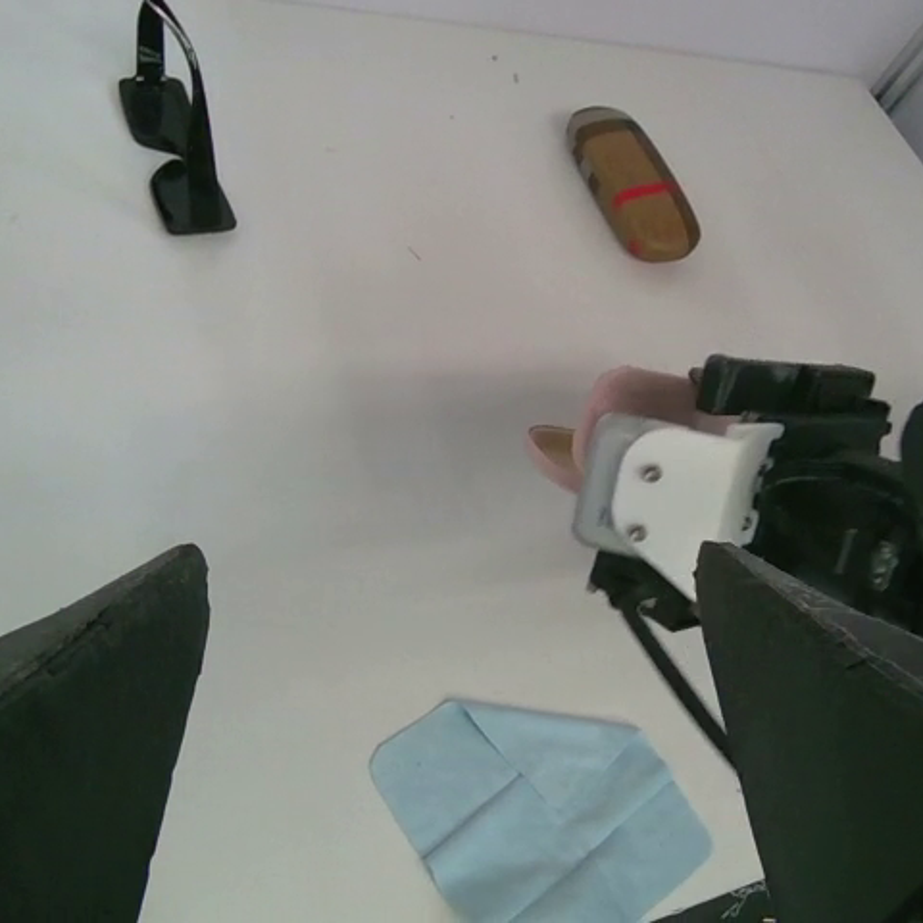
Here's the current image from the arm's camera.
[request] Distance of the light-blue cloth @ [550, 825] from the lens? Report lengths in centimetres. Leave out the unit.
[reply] 39.8
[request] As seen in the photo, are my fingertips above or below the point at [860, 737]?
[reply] above
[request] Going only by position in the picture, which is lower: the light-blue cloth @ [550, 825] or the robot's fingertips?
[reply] the light-blue cloth @ [550, 825]
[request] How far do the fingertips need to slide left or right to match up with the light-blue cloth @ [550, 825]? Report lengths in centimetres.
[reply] right by 4.4
